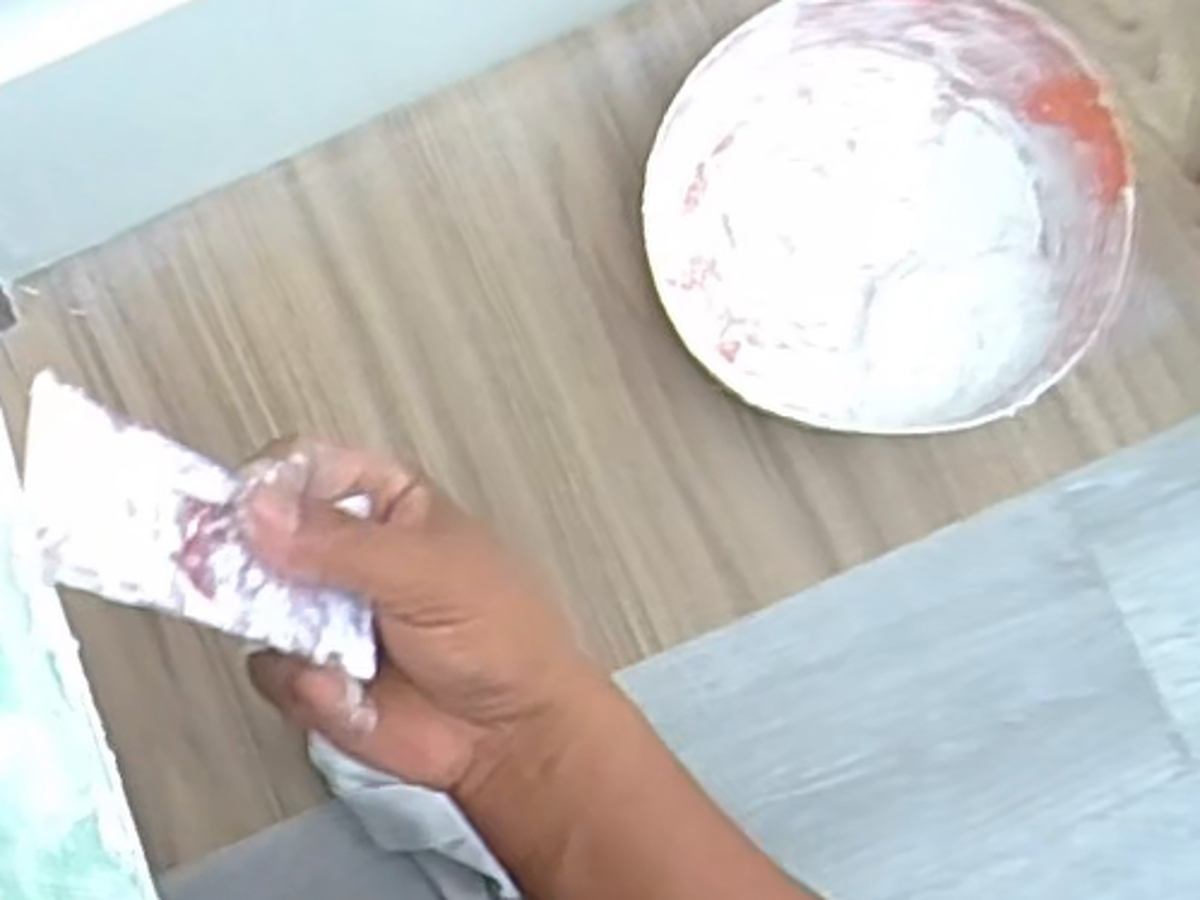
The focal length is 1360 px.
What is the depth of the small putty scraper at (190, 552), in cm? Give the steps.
Edges: (23, 461), (377, 654)
Actual size: about 10.7 cm
Apparent size = sqrt((377 - 23)^2 + (654 - 461)^2) = 403 px
Depth = focal length * actual size / apparent size = 1360 * 10.7 / 403 = 36.1 cm
